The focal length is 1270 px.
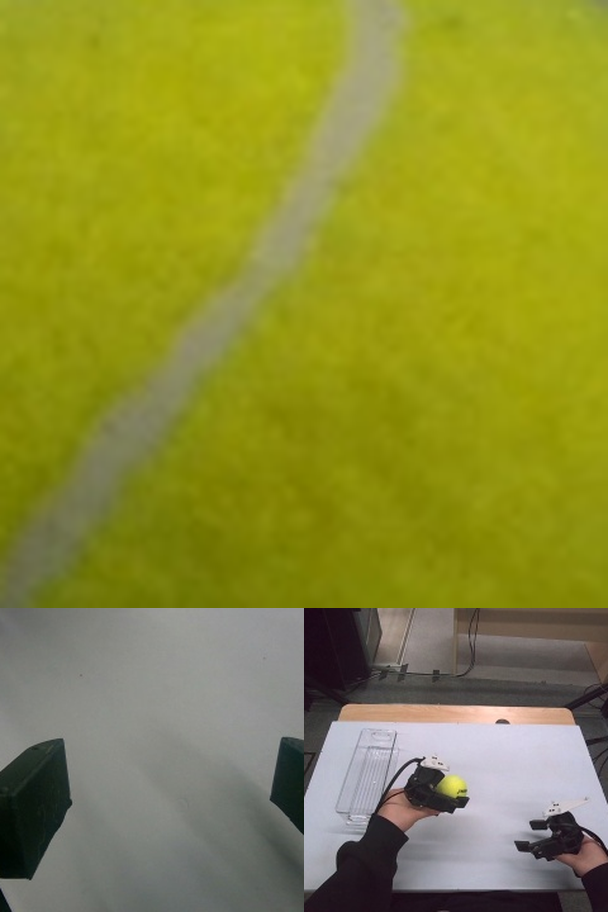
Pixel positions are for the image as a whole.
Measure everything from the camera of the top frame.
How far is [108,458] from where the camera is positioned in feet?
0.129

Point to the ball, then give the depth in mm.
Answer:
(295, 494), 40 mm

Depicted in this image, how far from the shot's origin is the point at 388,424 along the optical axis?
4.1cm

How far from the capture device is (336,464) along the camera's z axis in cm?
4.1

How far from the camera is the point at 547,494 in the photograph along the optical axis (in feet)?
0.142

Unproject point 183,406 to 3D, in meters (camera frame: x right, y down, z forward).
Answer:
(-0.004, 0.003, 0.040)

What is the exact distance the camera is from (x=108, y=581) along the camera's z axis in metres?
0.040

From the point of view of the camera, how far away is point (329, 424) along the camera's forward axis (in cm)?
4.1

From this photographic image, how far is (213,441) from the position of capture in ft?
0.130

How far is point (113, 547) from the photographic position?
40 mm

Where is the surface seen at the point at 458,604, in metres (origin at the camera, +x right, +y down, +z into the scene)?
(0.005, 0.010, 0.042)
